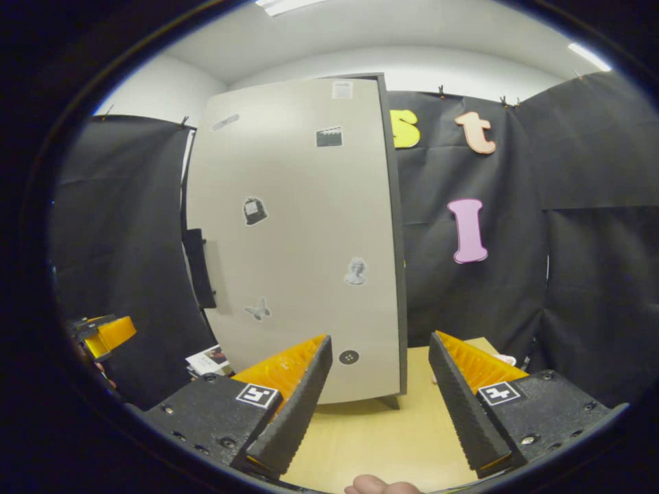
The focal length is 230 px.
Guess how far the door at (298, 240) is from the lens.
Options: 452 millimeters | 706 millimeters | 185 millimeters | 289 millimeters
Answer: 289 millimeters
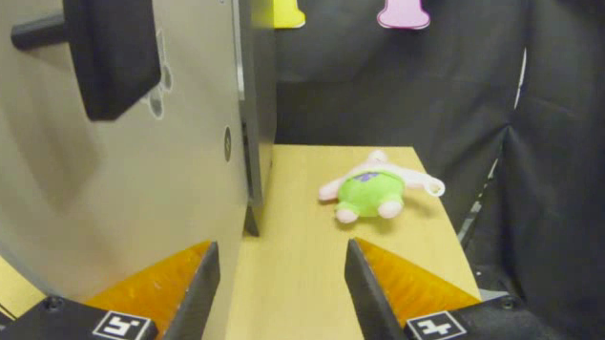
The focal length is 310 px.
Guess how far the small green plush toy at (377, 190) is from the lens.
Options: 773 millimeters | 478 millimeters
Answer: 478 millimeters
